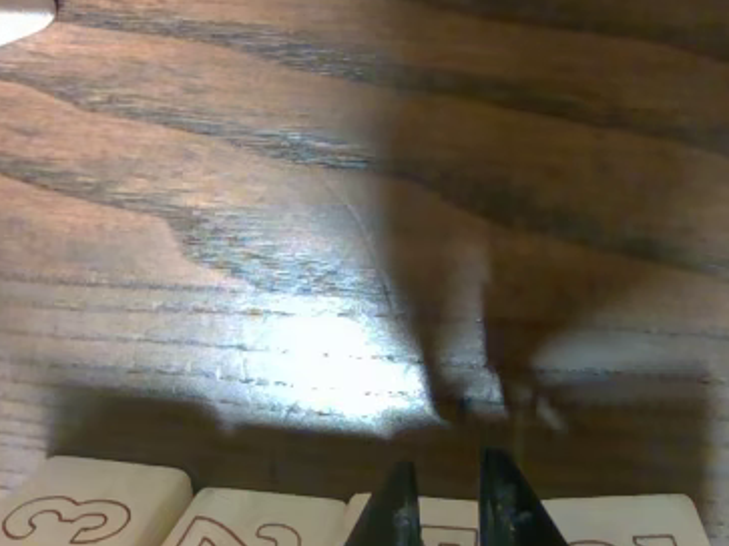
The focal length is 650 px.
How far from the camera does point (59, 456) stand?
129 millimetres

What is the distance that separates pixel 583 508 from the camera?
0.341ft

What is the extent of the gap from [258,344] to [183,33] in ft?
0.164

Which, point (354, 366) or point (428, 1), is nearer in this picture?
point (428, 1)

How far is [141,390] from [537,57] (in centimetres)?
8.7

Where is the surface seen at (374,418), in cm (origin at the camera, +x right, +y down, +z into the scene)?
(0.2, 2.5, 11.2)

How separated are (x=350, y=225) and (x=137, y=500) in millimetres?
61

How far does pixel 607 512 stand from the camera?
10.3 centimetres

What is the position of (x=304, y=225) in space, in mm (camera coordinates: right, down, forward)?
(-9, -7, 104)

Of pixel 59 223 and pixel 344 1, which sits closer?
pixel 344 1

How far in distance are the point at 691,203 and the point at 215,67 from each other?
0.072m

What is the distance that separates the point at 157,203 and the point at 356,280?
0.111 feet

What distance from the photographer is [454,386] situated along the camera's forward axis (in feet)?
0.352

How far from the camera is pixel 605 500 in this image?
0.105 m

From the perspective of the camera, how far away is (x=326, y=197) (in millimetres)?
101

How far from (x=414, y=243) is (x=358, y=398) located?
0.097 ft

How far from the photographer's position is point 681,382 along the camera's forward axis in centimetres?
9.9

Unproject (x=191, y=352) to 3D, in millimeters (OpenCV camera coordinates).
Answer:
(-29, 14, 116)

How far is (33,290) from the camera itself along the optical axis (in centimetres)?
11.8

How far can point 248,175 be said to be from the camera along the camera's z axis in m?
0.103

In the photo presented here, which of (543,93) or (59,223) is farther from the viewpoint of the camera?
(59,223)
